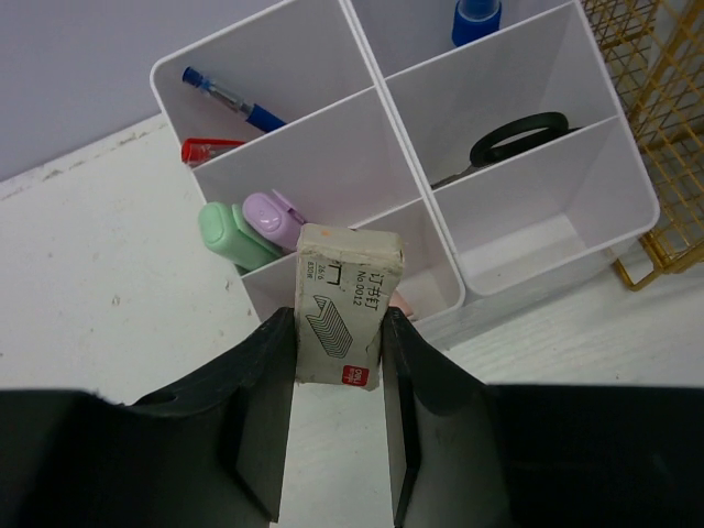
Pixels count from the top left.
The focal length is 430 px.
Say which of the white organizer box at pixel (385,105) and the blue pen at pixel (260,118) is closer to the gripper's fingertips.
white organizer box
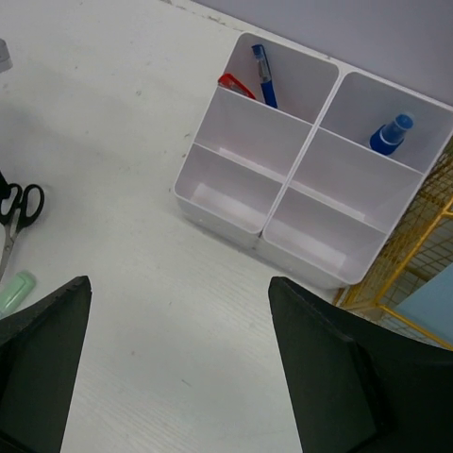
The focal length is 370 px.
Say which of the white compartmented organizer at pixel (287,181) and the blue pen is closer to the gripper's fingertips.
white compartmented organizer
